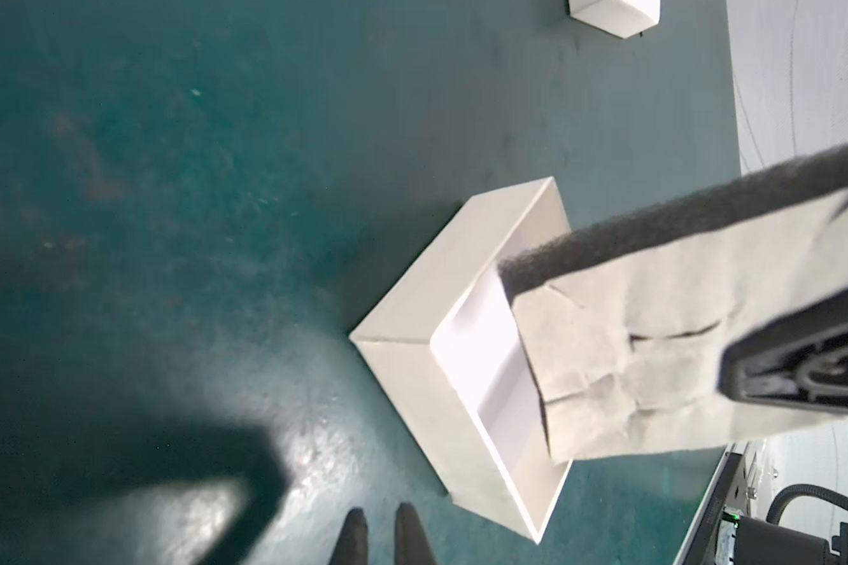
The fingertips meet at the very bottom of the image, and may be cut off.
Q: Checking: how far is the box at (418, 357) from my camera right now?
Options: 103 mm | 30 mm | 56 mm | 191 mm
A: 103 mm
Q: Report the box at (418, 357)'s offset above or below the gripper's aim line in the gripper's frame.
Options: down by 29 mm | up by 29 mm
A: up by 29 mm
